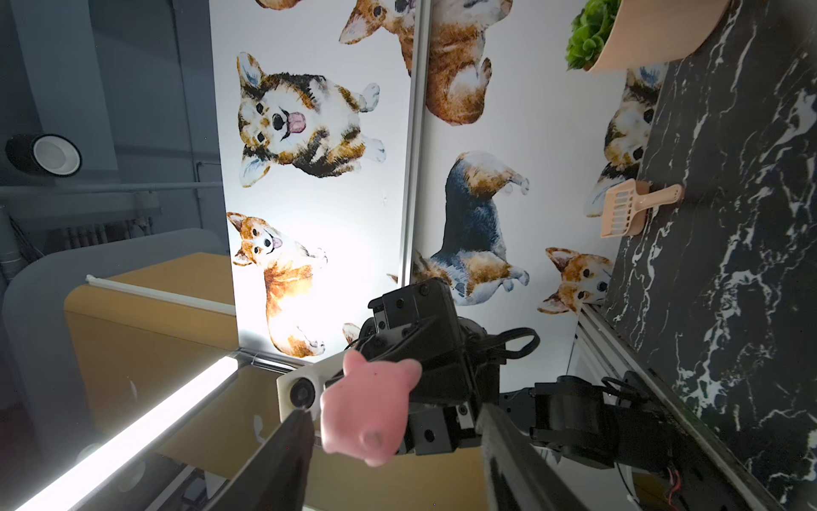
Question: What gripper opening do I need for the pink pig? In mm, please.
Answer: 34

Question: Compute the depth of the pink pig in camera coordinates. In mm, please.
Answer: 106

